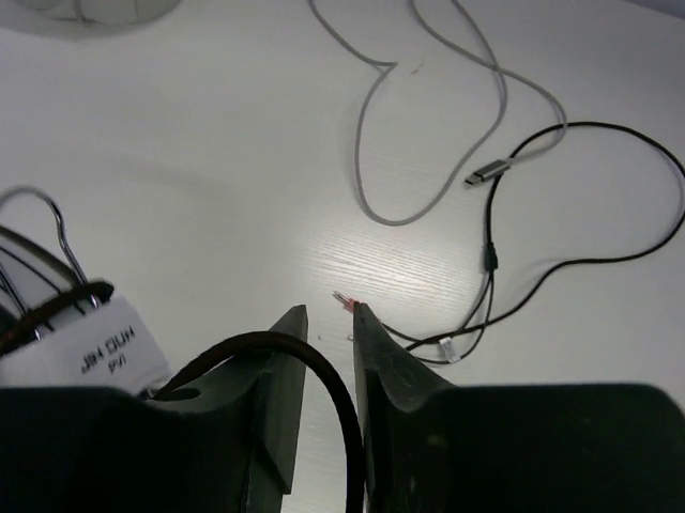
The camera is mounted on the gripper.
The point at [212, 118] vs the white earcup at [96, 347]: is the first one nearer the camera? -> No.
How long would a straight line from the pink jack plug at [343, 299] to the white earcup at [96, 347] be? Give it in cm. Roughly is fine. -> 27
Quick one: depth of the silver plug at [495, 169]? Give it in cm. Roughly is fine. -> 42
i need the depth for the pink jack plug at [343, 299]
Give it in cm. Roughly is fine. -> 38
